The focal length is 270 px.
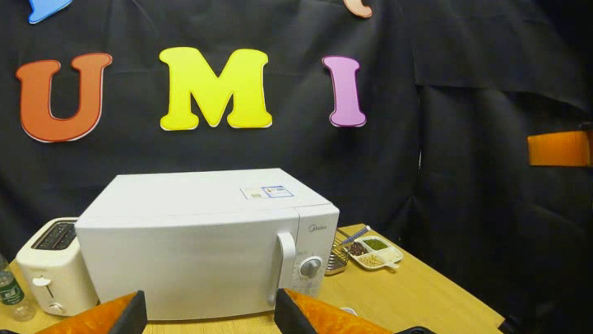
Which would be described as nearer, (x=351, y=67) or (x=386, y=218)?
(x=351, y=67)

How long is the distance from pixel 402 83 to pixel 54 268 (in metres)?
1.209

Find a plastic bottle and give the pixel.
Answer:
(2, 279)

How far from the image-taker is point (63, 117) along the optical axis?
1.599 ft

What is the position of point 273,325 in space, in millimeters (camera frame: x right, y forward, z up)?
(-19, 388, -314)

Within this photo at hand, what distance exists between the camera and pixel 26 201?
0.434 metres

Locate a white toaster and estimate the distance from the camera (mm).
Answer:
(55, 276), 242 mm

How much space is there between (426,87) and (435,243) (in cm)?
72.4

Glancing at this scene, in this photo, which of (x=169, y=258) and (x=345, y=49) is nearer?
(x=169, y=258)

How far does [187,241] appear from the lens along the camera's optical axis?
311 mm

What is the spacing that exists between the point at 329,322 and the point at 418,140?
106.5 centimetres

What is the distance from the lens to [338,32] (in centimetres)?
88.9

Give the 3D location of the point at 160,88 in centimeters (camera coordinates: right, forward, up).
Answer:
(-36.7, 64.0, 26.1)

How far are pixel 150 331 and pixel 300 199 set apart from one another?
365 mm

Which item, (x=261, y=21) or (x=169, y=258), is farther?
(x=261, y=21)

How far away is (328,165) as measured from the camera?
3.033 ft

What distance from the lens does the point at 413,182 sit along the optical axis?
1074 mm

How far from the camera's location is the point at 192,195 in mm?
398

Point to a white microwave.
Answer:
[195,255]

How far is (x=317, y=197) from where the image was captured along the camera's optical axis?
0.446m
